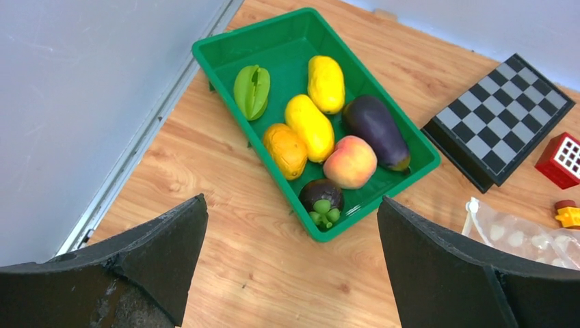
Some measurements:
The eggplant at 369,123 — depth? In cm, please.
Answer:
45.2cm
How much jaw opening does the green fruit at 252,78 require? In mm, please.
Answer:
54mm
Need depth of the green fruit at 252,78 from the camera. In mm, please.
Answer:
474mm
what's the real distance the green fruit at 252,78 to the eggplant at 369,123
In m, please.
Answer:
0.198m
